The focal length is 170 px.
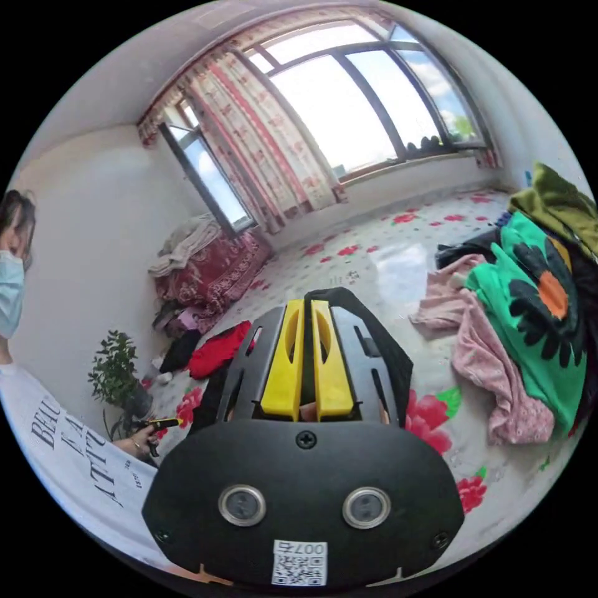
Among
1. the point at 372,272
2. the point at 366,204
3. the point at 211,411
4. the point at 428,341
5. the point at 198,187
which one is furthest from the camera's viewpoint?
the point at 366,204

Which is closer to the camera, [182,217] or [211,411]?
[211,411]

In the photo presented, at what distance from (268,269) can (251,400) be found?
153.0 cm

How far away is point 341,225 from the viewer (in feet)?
4.897

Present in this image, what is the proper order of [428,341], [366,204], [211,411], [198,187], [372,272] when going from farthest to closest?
[366,204]
[198,187]
[372,272]
[211,411]
[428,341]

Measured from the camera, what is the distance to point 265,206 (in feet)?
4.869

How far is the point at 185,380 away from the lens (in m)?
0.754

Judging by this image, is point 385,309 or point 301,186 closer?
point 385,309

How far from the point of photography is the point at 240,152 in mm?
1203

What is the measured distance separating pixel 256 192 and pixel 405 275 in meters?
1.489

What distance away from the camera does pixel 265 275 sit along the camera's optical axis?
1.447 meters

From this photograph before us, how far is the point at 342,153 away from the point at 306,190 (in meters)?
0.630

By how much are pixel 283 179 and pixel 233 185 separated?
48.5 centimetres

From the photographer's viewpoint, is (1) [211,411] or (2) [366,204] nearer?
(1) [211,411]

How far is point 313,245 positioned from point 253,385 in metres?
1.501

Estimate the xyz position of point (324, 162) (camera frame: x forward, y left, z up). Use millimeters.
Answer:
(1172, -205, 1193)

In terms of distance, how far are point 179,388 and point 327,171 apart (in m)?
1.853

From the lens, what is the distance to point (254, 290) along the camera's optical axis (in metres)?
1.284

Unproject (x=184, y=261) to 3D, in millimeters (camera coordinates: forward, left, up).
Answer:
(1038, 807, 303)

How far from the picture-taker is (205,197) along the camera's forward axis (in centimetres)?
118.1

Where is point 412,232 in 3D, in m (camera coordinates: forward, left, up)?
(0.846, -0.650, 0.420)

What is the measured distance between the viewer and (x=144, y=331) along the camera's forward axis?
1039mm

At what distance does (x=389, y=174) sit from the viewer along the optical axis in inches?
44.90
